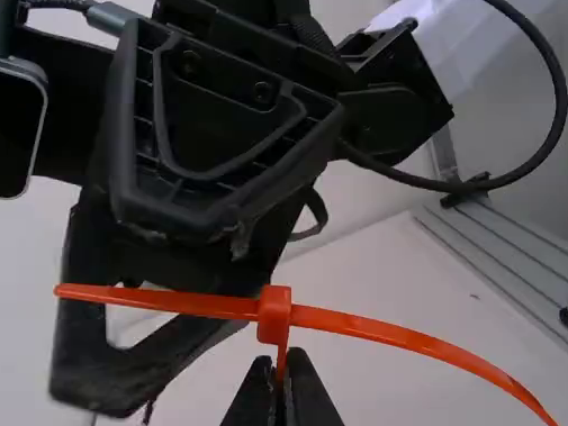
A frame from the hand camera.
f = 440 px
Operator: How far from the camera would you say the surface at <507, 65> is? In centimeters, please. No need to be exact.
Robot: About 91 centimeters from the camera.
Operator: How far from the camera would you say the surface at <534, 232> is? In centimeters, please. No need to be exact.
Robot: About 70 centimeters from the camera.
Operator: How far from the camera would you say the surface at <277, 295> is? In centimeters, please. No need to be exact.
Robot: About 9 centimeters from the camera.
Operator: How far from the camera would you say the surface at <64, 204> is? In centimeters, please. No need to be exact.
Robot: About 84 centimeters from the camera.
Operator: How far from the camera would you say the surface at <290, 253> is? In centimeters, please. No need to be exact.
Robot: About 98 centimeters from the camera.
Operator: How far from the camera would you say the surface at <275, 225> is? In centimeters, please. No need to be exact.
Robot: About 14 centimeters from the camera.
